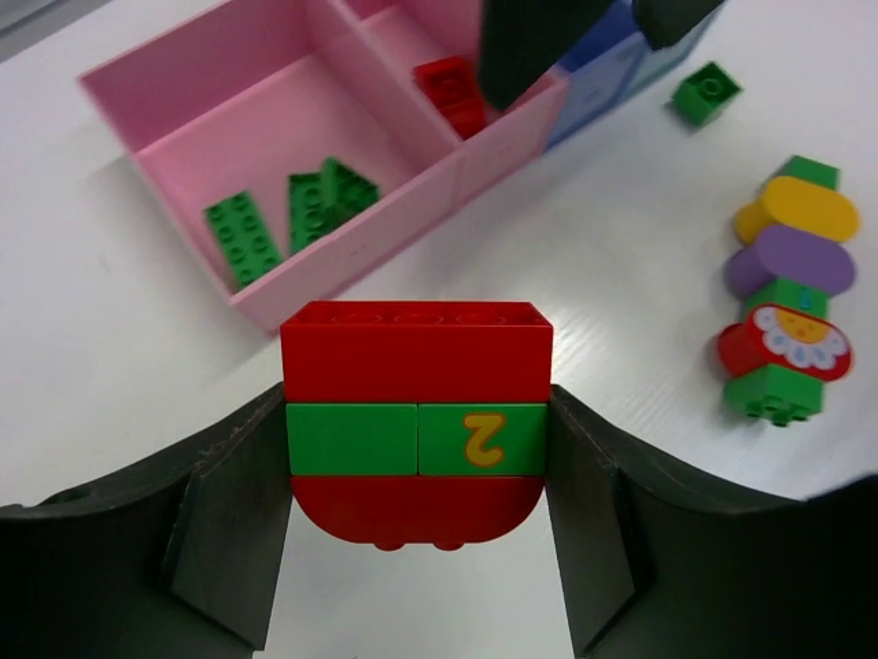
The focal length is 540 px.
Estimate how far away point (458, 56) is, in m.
0.366
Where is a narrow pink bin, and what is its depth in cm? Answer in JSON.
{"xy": [236, 102], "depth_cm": 37.4}
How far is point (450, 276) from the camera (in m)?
0.350
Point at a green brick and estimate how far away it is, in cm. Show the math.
Position in the image: (449, 429)
Edges: (419, 440), (545, 440)
Size in the image = 545 − 419 = 126 px
Physical size ≈ 3.0 cm
Depth = focal length × physical size / size in the image = 540 × 3.0 / 126 = 12.9 cm
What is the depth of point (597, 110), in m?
0.377
